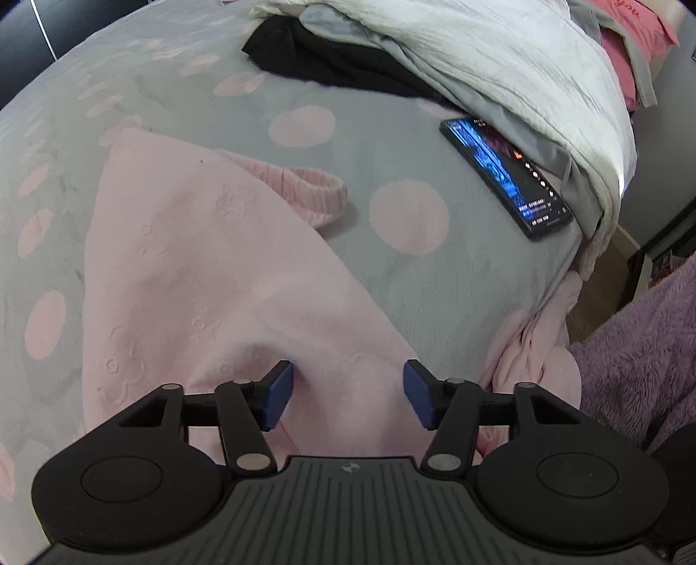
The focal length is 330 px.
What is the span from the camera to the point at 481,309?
0.228 m

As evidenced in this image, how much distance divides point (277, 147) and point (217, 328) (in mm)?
194

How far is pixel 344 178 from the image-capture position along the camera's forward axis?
27.2cm

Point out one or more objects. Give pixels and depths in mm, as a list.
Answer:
- floor (609,278): 757 mm
- bedspread (392,144): 294 mm
- pale pink embossed garment (196,270): 189 mm
- lit phone (505,174): 278 mm
- black garment (331,57): 338 mm

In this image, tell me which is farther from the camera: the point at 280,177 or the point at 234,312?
the point at 280,177

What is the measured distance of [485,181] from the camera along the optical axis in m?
0.278

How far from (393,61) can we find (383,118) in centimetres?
10.6

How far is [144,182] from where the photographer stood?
0.698 ft

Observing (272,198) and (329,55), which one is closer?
(272,198)

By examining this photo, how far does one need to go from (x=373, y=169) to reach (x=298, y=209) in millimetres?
92

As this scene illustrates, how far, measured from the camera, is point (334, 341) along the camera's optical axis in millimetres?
165

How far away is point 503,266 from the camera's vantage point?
0.798 ft

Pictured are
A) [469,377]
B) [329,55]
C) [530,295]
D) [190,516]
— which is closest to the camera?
[190,516]

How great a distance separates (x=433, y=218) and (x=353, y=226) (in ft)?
0.219

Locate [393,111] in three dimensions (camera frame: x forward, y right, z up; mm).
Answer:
(319, 47, 198)

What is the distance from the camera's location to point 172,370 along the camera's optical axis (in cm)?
17.3

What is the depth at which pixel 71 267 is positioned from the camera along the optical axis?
0.758 feet

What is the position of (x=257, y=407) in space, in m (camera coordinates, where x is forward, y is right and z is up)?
(0.095, -0.029, -0.037)
